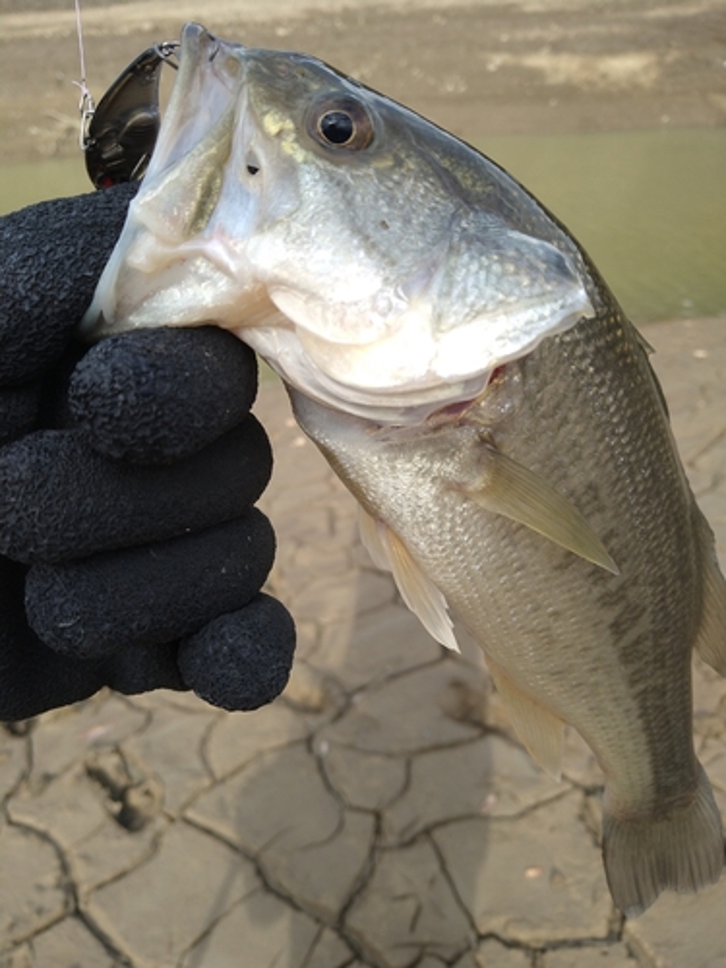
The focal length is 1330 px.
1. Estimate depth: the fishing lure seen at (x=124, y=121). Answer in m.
0.241
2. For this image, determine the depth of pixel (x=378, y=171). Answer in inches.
8.5
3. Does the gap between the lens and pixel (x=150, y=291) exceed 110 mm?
yes
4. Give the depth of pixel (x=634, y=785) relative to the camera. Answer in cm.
29.8
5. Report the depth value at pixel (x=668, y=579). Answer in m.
0.266
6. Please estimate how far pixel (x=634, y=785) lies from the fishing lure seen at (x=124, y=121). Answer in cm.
17.9
